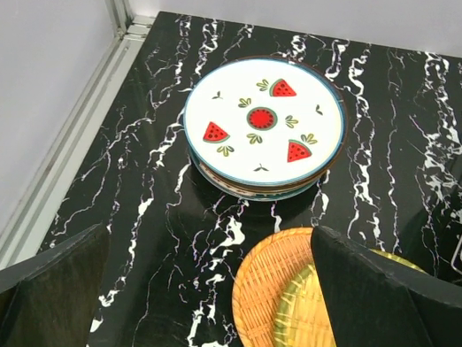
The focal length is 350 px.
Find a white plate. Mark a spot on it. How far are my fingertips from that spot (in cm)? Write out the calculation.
Where the fingertips would meet: at (212, 236), depth ~ 14.9 cm
White plate: at (265, 118), depth ~ 46.2 cm
Forward = object depth - fingertip depth = 46.2 - 14.9 = 31.3 cm
Right of the fingertips ~ 6.7 cm
Down from the fingertips ~ -11.8 cm
Straight-line distance = sqrt(forward**2 + right**2 + down**2) = sqrt(31.3**2 + 6.7**2 + (-11.8)**2) = 34.1 cm
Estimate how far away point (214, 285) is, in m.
0.412
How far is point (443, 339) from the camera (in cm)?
6.6
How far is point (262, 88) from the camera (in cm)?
48.6
